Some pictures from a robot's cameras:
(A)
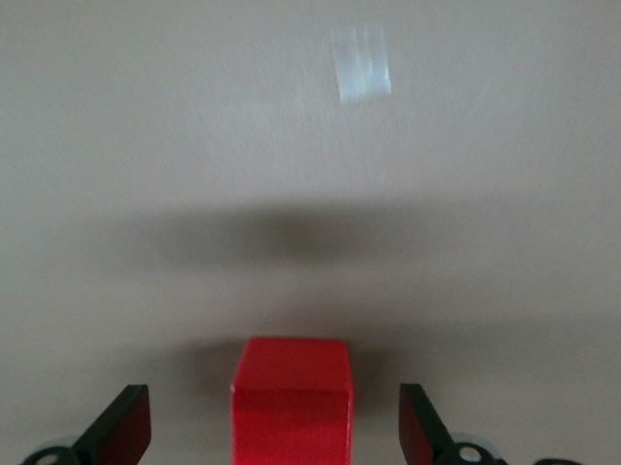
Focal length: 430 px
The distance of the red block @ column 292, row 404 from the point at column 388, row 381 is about 2.8 inches.
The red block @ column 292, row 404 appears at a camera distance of 6.3 inches.
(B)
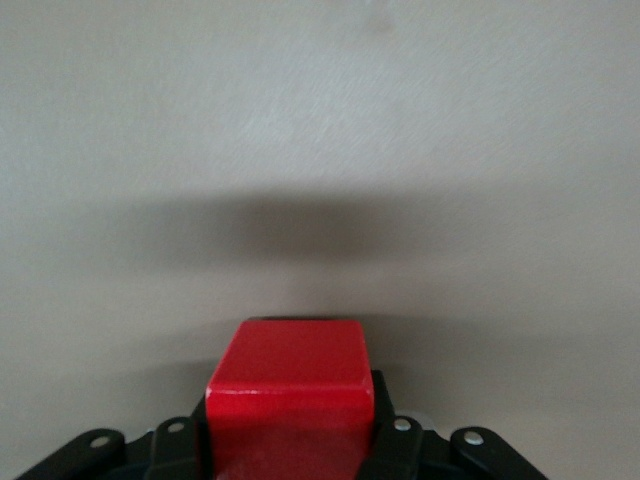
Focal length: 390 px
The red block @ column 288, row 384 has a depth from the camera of 4.5 inches.
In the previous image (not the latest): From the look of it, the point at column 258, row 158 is 7.7 inches from the camera.
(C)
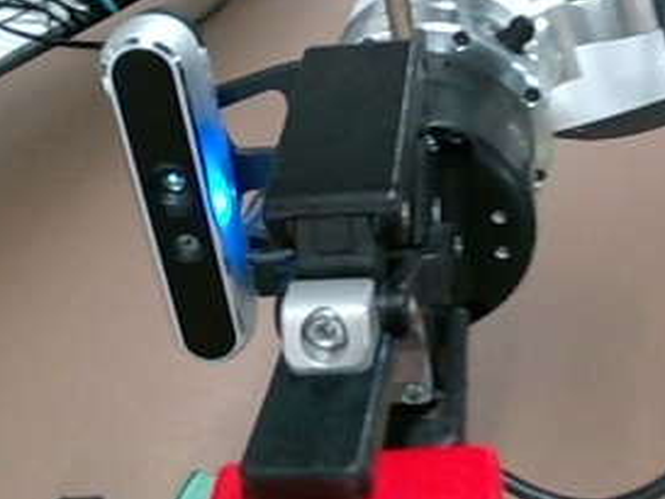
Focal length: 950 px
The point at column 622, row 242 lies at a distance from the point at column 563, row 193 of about 3.0 inches.
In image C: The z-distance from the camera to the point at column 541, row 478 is 24.4 inches.
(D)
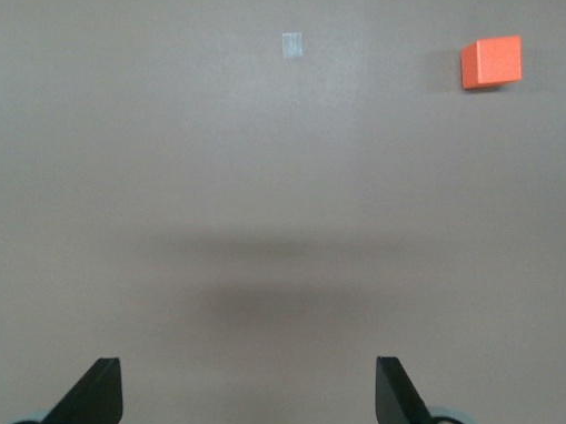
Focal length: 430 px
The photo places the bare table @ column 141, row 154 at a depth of 22.0 inches.
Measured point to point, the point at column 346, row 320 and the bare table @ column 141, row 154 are 13.8 inches apart.
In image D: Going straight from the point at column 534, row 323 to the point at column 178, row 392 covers 19.6 inches.
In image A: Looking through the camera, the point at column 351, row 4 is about 7.4 inches away.
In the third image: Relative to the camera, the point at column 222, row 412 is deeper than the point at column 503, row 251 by 10.3 inches.
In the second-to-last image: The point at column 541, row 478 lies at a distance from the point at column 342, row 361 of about 18.0 inches.
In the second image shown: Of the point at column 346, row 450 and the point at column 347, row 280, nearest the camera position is the point at column 346, row 450.
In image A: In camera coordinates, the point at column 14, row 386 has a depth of 8.3 inches.
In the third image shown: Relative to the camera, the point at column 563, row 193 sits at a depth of 35.4 inches.
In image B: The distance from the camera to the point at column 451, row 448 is 4.2 inches.
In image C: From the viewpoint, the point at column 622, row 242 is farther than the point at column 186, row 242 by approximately 23.9 inches.
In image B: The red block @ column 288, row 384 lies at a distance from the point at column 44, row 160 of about 5.0 inches.
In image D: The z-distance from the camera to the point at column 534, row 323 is 23.0 inches.
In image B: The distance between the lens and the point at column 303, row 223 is 6.0 inches.
